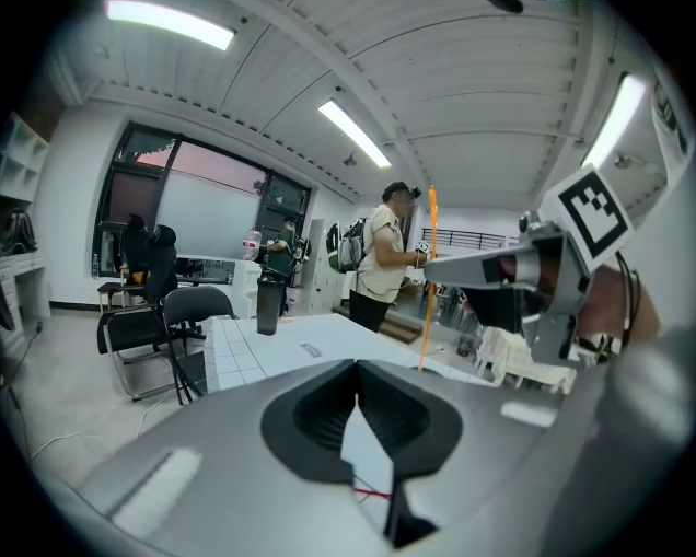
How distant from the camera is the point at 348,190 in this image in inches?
141.94

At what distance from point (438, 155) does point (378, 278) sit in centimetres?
222.5

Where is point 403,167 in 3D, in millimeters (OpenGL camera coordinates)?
(918, 1861, -2384)

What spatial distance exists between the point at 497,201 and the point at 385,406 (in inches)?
143.58

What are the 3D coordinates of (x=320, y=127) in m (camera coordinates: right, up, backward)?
(-0.395, 2.073, -1.781)

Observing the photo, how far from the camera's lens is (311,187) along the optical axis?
3188 millimetres

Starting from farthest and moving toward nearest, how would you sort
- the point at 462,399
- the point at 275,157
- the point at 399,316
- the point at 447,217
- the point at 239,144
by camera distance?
the point at 447,217 > the point at 399,316 > the point at 275,157 > the point at 239,144 > the point at 462,399

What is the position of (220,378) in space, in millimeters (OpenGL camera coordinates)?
(-272, -212, -271)

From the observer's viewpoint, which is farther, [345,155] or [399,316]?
[399,316]

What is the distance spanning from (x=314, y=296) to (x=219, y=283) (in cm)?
163.3

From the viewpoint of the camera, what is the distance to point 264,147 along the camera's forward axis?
2.049 metres

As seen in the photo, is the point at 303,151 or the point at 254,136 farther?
the point at 303,151

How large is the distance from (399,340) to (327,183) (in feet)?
10.765

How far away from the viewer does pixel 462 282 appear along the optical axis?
13.2cm

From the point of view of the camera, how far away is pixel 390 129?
1453mm

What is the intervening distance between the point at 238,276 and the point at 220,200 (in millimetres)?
1288

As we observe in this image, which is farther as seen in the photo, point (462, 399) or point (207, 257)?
point (207, 257)

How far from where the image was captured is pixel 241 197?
92.52 inches

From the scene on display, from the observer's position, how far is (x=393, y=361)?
1.631 ft

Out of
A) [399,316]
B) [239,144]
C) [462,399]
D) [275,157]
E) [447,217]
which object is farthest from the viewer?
[447,217]

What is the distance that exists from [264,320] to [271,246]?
6.562 feet

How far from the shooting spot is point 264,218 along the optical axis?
272.7 cm

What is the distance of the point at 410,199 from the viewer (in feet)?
3.774
